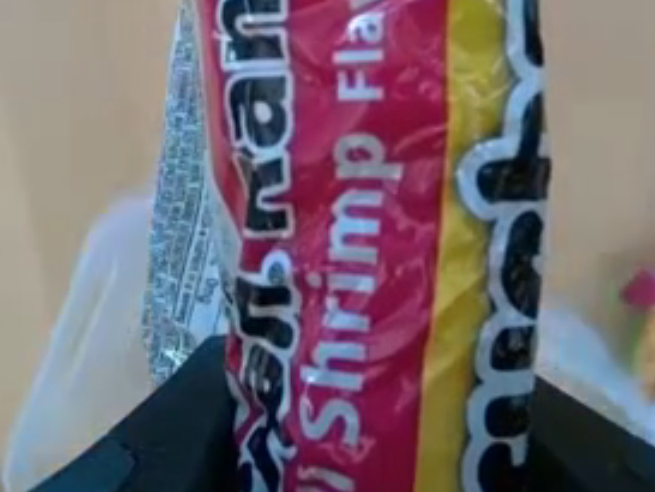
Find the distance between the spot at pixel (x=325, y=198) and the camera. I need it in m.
roughly 0.06 metres

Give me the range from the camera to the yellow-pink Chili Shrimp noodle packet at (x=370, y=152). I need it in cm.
roughly 6 centimetres

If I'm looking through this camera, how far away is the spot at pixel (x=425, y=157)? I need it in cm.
roughly 6 centimetres

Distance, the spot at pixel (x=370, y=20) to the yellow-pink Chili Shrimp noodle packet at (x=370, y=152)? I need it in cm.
roughly 1 centimetre

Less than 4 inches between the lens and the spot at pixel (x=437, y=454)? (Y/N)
Y

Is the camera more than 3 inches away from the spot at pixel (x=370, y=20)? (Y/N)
N

